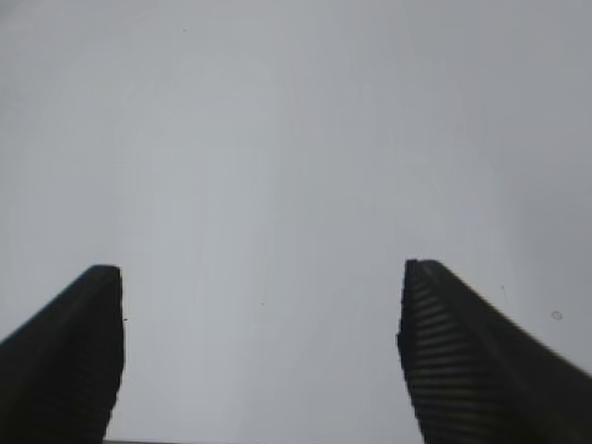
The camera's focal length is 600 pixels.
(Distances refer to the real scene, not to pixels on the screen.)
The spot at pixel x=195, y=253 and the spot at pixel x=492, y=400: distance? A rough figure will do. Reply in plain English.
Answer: Roughly 32 cm.
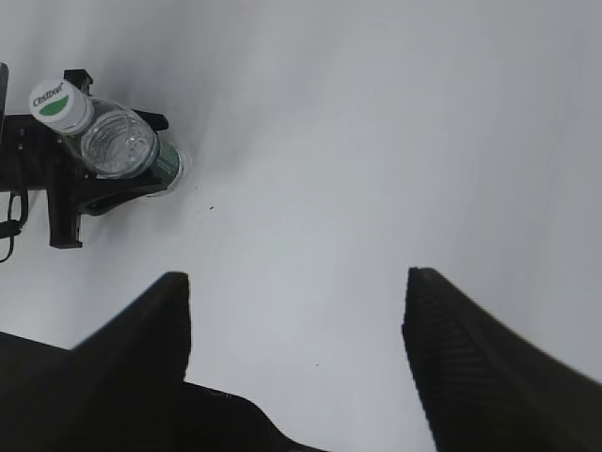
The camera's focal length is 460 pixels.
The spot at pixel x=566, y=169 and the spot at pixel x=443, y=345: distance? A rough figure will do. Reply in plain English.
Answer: Roughly 39 cm.
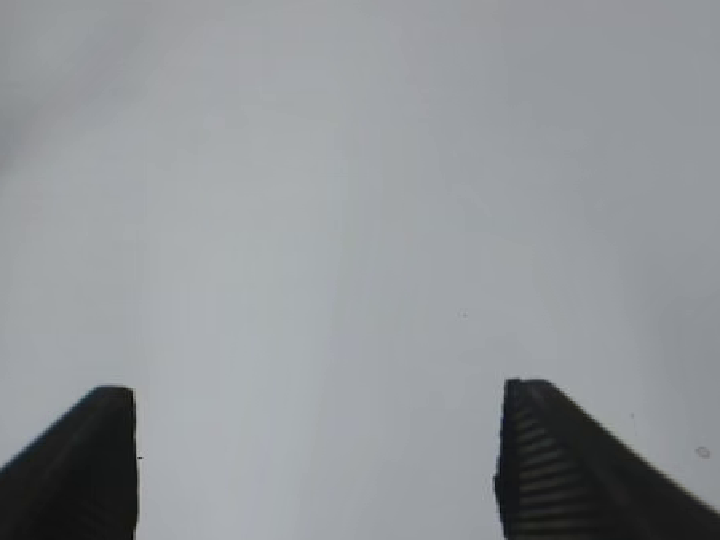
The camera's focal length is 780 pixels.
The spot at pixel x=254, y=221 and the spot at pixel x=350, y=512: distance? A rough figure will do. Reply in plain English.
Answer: Roughly 17 cm.
